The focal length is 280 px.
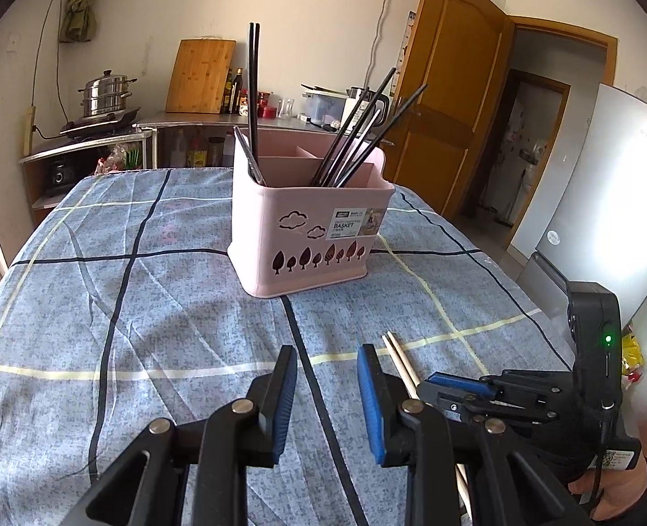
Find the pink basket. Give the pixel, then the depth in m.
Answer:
(311, 228), 0.245 m

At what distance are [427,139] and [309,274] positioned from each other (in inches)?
59.53

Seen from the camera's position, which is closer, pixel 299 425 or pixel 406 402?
pixel 406 402

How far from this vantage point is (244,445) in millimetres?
61

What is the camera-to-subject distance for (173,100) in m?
1.13

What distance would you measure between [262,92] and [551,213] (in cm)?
265.7

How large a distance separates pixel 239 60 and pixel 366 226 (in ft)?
4.85

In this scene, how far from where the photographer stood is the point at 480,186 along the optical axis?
2.95m

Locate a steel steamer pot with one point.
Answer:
[103, 94]

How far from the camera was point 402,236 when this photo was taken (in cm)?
41.9

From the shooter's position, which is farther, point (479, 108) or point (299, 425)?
point (479, 108)

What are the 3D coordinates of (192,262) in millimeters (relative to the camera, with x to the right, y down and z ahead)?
(-138, -2, 273)

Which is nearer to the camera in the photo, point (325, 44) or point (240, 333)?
point (240, 333)

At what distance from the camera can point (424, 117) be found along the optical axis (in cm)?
134.6

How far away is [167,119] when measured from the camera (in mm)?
977

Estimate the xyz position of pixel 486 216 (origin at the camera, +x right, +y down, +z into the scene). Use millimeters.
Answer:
(2136, -637, 3180)

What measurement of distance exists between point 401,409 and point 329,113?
4.932 feet

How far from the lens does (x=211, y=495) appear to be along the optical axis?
0.132ft

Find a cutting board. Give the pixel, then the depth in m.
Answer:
[200, 76], 1.105 m

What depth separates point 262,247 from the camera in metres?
0.23
